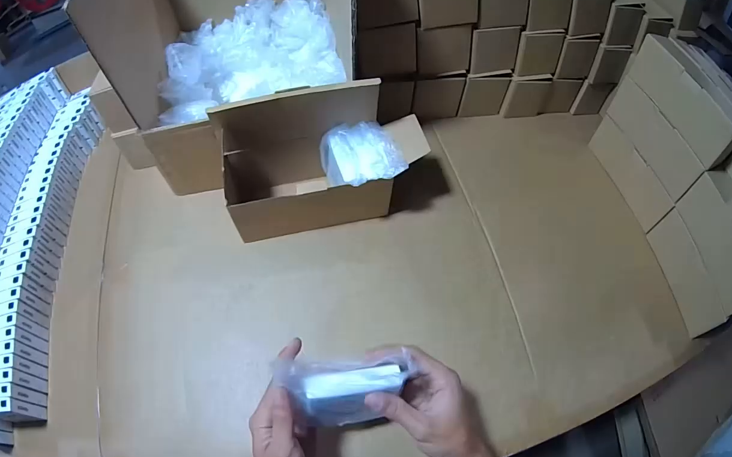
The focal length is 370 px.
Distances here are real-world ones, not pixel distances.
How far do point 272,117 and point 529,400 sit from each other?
497mm

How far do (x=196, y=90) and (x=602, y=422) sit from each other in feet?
5.137

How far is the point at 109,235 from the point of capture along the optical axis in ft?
1.712

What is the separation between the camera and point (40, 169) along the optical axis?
0.480 metres

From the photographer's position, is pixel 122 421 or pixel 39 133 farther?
pixel 39 133

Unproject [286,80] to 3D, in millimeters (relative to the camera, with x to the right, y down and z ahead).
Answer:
(-114, -225, 517)

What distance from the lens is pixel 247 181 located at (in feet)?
1.775

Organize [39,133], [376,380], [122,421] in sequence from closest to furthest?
[376,380] → [122,421] → [39,133]

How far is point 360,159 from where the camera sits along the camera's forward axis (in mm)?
469

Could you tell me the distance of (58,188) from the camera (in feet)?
1.641

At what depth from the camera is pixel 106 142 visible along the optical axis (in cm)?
61.4

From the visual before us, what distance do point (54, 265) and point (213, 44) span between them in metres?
0.482

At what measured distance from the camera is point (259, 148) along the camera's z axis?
1.638 feet

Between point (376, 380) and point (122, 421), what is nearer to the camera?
point (376, 380)

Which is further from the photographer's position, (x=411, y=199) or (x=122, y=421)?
(x=411, y=199)

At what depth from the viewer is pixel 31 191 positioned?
45.8cm

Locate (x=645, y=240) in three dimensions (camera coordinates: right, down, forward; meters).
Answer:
(0.538, 0.008, 0.557)

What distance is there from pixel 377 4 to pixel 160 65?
1.118 feet

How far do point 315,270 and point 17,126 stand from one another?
634 mm

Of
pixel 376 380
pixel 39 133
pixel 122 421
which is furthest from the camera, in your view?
pixel 39 133

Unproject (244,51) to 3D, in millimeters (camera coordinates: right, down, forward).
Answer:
(-188, -294, 533)

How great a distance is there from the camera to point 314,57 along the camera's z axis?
544mm

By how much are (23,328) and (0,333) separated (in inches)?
1.69
